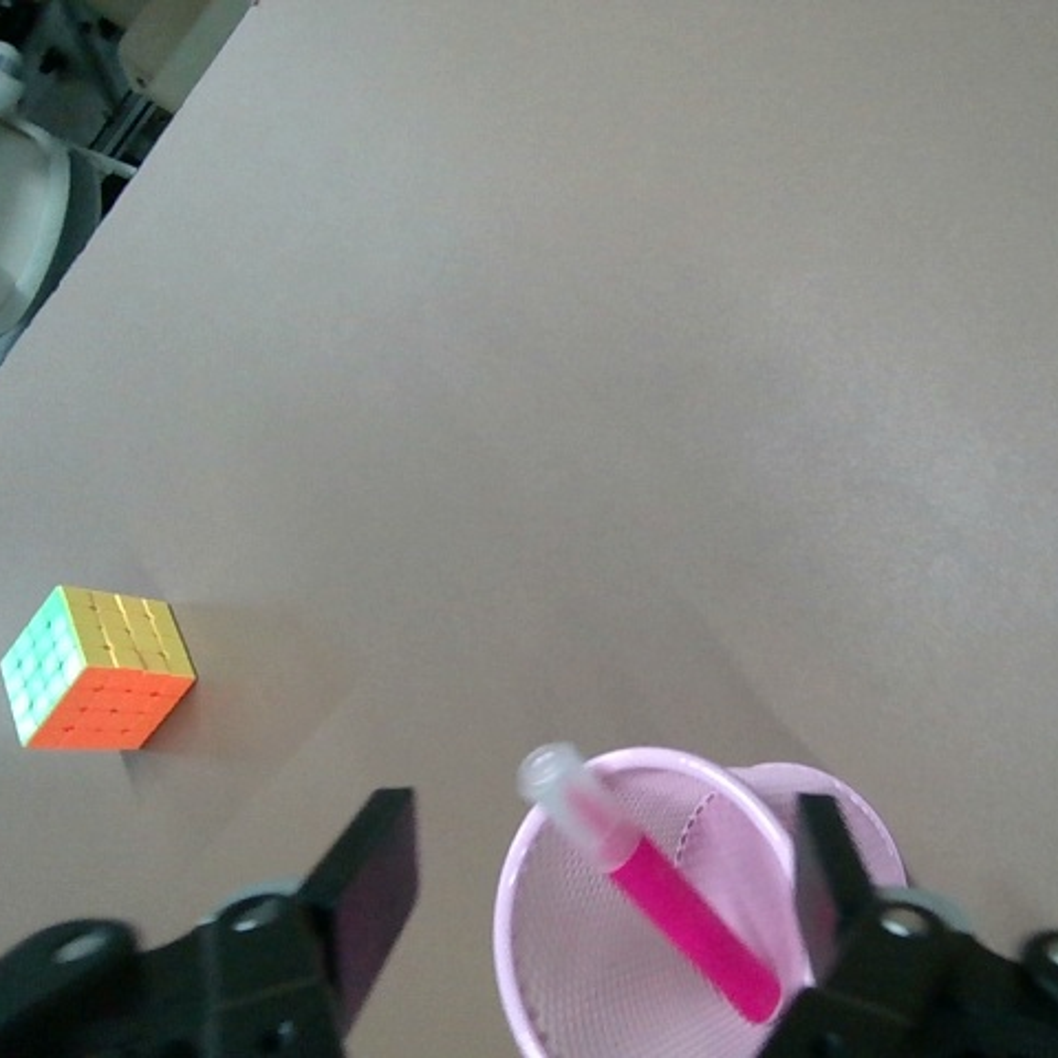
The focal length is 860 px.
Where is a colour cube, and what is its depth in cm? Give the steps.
Position in the image: (100, 668)
Opposite edges: (95, 750), (102, 592)
Size in the image = √((102 - 95)² + (750 - 592)²) = 158 px
Real size ≈ 8.4 cm
Depth = focal length · real size / size in the image = 860 · 8.4 / 158 = 45.7 cm
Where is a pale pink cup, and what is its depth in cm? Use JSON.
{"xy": [536, 970], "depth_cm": 22.7}
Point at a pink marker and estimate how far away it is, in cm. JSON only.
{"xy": [686, 898], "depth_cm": 21.4}
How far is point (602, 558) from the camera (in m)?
0.348
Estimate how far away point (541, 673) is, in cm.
35.0
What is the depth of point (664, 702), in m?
0.320
